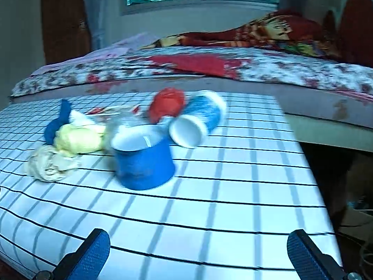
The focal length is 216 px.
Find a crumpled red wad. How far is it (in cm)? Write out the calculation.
Position in the image: (167, 103)
Opposite edges: (148, 110), (185, 96)
Size in pixels = sqrt((185 - 148)**2 + (110 - 96)**2) = 40 px
True size ~ 7.4 cm
Depth = focal length * true size / size in pixels = 216 * 7.4 / 40 = 40.0 cm
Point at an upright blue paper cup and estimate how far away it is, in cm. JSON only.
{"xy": [144, 161], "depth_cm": 22.9}
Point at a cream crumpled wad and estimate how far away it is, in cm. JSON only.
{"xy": [51, 164], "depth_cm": 25.2}
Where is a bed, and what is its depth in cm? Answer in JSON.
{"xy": [265, 71], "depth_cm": 57.6}
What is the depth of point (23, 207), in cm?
21.9
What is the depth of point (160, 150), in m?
0.236
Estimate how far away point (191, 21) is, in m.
1.680
